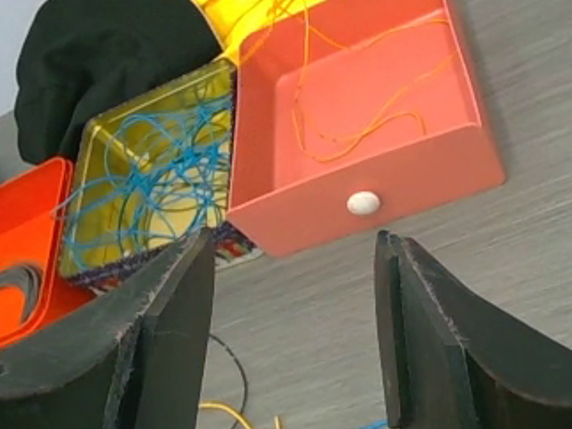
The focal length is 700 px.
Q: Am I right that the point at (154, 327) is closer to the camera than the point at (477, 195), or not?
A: yep
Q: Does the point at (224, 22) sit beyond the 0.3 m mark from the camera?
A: yep
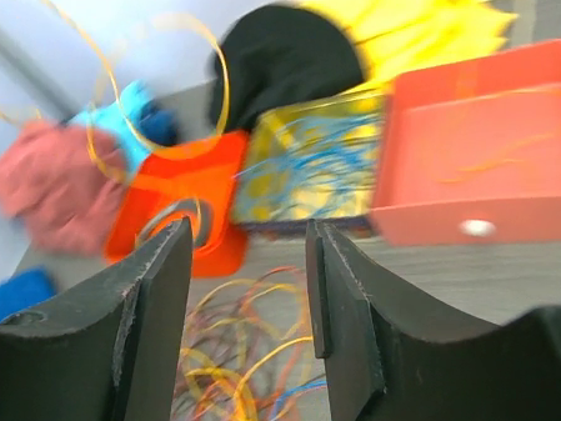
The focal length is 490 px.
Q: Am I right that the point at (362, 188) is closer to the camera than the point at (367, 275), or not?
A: nope
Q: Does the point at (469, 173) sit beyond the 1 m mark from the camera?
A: nope
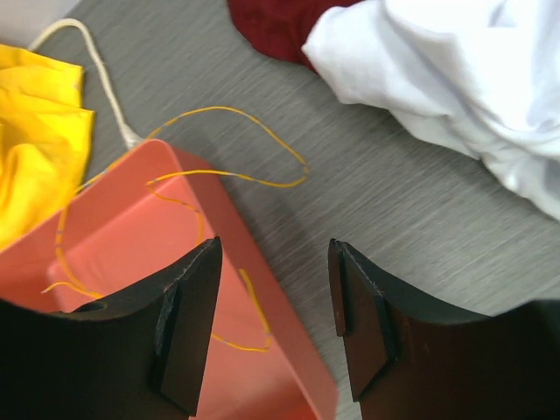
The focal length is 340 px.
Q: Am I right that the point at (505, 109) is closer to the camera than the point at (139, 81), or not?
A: yep
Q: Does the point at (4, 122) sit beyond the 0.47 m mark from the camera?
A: nope
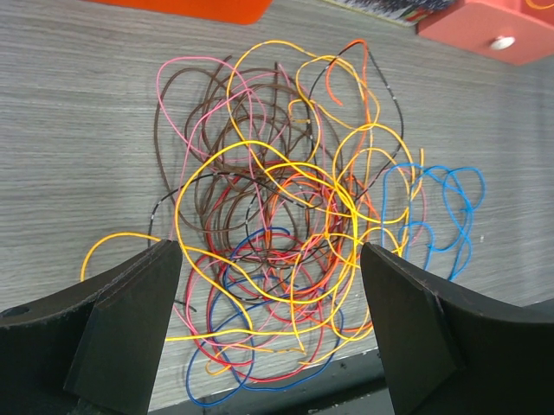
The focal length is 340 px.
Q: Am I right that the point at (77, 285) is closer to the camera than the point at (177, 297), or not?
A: yep
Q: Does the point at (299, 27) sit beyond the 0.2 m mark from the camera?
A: yep
